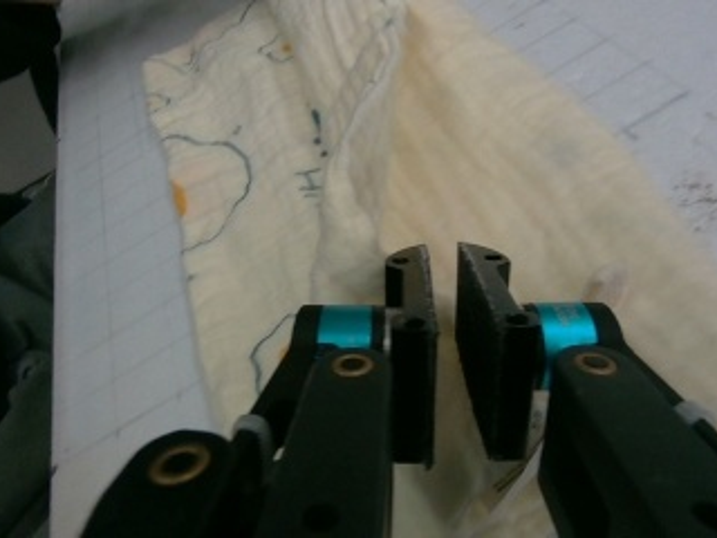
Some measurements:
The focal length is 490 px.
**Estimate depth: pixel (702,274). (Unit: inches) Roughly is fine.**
4 inches

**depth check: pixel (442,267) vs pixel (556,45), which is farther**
pixel (556,45)

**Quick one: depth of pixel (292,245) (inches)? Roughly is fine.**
7 inches

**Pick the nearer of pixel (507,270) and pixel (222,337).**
pixel (507,270)

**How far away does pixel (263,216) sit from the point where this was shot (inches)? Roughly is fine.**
8 inches

